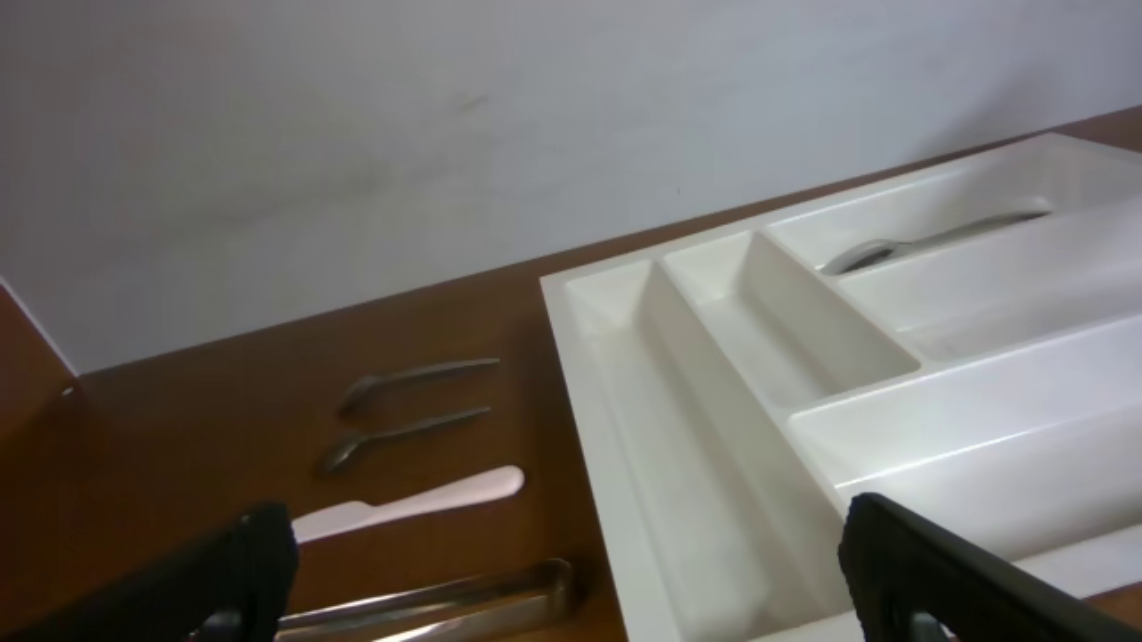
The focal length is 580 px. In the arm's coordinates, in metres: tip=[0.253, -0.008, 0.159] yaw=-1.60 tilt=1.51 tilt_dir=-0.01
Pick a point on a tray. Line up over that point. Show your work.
Tray: pixel (921, 380)
Where the gripper would land: below the image
Error right in the image ~ 0.141 m
Error up in the image ~ 0.158 m
Image right, in the arm's axes = (cos(yaw), sin(yaw)) = (cos(-1.60), sin(-1.60)) = (-0.029, -1.000)
Image up, in the arm's axes = (-sin(yaw), cos(yaw)) = (1.000, -0.029)
Move = error right * image right + error up * image up = 0.141 * (-0.029, -1.000) + 0.158 * (1.000, -0.029) = (0.154, -0.146) m
New position = tip + move = (0.253, -0.008) + (0.154, -0.146) = (0.407, -0.154) m
Distance to move = sqrt(0.154**2 + (-0.146)**2) = 0.212 m
Lined up already (within 0.02 m)? 0.212 >= 0.02, so no
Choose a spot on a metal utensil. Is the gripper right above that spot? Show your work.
Metal utensil: pixel (502, 605)
Where the gripper would land: below the image
Error right in the image ~ -0.072 m
Error up in the image ~ 0.103 m
Image right, in the arm's axes = (cos(yaw), sin(yaw)) = (cos(-1.60), sin(-1.60)) = (-0.029, -1.000)
Image up, in the arm's axes = (-sin(yaw), cos(yaw)) = (1.000, -0.029)
Move = error right * image right + error up * image up = -0.072 * (-0.029, -1.000) + 0.103 * (1.000, -0.029) = (0.105, 0.069) m
New position = tip + move = (0.253, -0.008) + (0.105, 0.069) = (0.358, 0.061) m
Distance to move = sqrt(0.105**2 + 0.069**2) = 0.126 m
Lined up (within 0.02 m)? 0.126 >= 0.02, so no
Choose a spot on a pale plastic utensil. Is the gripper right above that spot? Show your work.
Pale plastic utensil: pixel (493, 484)
Where the gripper would land: below the image
Error right in the image ~ -0.086 m
Error up in the image ~ 0.184 m
Image right, in the arm's axes = (cos(yaw), sin(yaw)) = (cos(-1.60), sin(-1.60)) = (-0.029, -1.000)
Image up, in the arm's axes = (-sin(yaw), cos(yaw)) = (1.000, -0.029)
Move = error right * image right + error up * image up = -0.086 * (-0.029, -1.000) + 0.184 * (1.000, -0.029) = (0.186, 0.081) m
New position = tip + move = (0.253, -0.008) + (0.186, 0.081) = (0.439, 0.073) m
Distance to move = sqrt(0.186**2 + 0.081**2) = 0.203 m
Lined up (within 0.02 m)? 0.203 >= 0.02, so no
